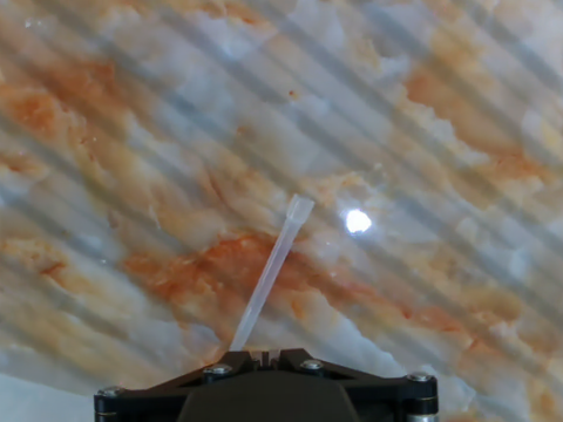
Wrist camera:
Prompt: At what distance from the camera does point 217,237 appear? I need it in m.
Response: About 0.370 m

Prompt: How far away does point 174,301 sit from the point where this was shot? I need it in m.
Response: About 0.378 m

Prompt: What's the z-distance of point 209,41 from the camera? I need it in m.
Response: About 0.342 m

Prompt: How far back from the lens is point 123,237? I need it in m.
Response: About 0.367 m

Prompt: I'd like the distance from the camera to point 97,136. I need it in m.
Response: About 0.352 m

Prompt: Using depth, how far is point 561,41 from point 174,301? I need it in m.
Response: About 0.313 m

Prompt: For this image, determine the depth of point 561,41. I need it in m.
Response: About 0.349 m

